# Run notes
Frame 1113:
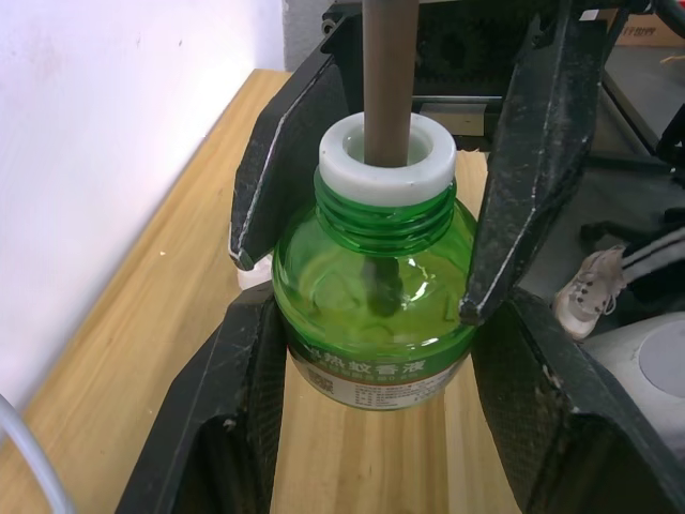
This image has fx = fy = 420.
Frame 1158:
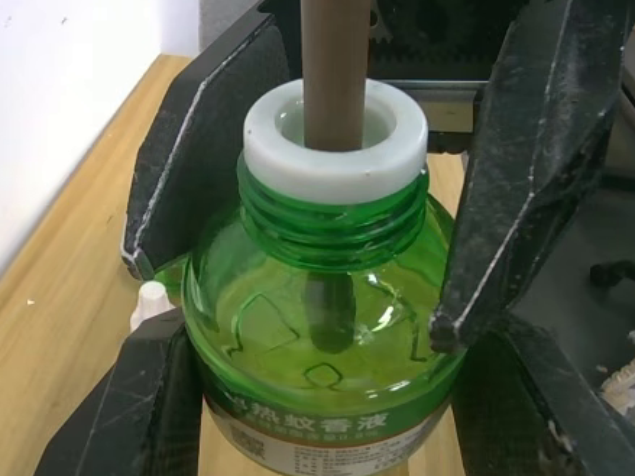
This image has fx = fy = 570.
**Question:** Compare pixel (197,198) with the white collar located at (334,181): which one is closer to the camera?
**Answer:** the white collar located at (334,181)

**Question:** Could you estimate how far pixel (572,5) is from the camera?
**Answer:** 8.4 cm

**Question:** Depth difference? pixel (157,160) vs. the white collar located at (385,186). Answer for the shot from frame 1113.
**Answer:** 30.7 cm

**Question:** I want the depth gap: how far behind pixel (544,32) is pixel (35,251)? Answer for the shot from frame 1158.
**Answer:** 26.3 cm

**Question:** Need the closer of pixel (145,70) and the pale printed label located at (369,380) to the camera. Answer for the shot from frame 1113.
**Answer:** the pale printed label located at (369,380)

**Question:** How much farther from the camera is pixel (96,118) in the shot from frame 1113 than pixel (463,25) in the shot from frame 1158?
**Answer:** 17.5 cm

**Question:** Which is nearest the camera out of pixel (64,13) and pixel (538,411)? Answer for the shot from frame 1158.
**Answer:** pixel (538,411)

